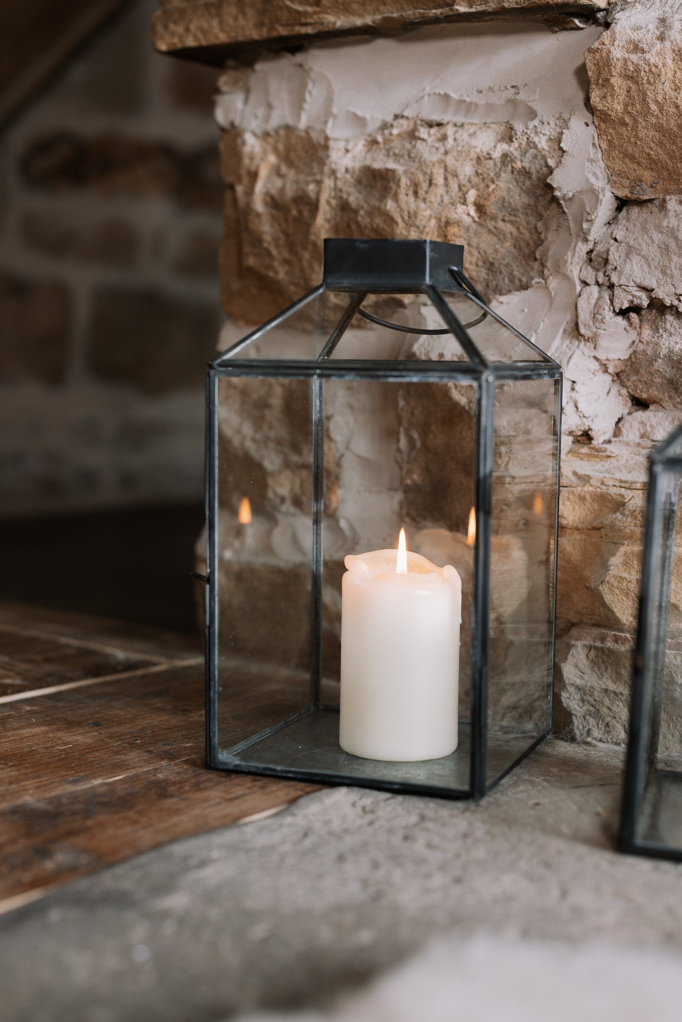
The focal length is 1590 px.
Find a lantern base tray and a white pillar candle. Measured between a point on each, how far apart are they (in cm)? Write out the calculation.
Lantern base tray: at (333, 764), depth ≈ 90.9 cm
White pillar candle: at (399, 657), depth ≈ 89.6 cm
Difference in the image plane ≈ 7.2 cm
Depth difference = 90.9 - 89.6 = 1.3 cm
Distance = √(difference in the image plane² + depth difference²) = √(7.2² + 1.3²) = 7.3 cm
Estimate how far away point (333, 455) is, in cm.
107.4
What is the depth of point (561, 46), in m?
0.973
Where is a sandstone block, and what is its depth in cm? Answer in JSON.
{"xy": [377, 203], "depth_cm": 103.9}
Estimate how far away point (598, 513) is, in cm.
96.6
